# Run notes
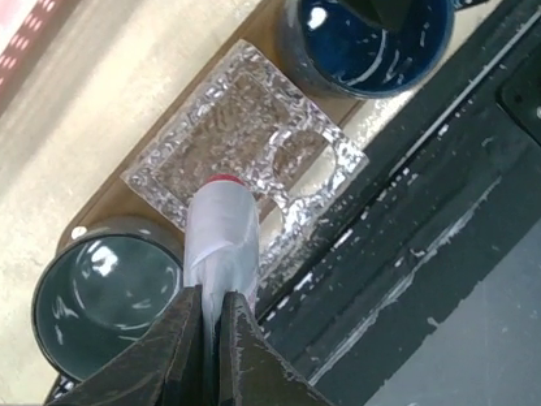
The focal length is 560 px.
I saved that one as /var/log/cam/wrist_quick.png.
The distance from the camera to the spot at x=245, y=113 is 0.306 m.
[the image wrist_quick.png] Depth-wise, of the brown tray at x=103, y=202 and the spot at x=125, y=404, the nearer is the spot at x=125, y=404.
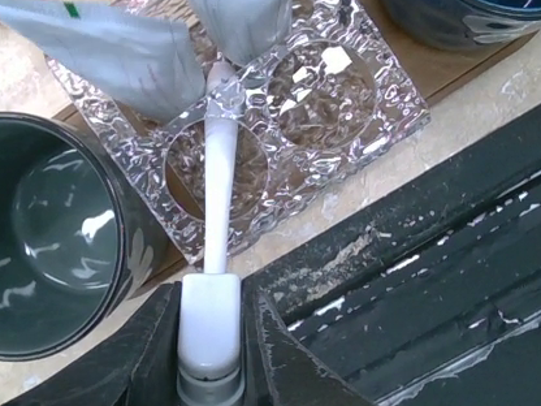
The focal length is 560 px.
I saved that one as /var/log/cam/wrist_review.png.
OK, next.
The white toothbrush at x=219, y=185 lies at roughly 0.153 m from the camera.
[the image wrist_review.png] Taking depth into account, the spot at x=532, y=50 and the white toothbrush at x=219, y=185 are 0.217 m apart.
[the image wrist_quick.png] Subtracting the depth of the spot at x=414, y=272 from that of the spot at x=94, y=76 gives -0.061 m.
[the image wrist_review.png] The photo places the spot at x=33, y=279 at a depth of 0.266 m.
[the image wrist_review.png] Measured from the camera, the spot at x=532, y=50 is 0.294 m away.
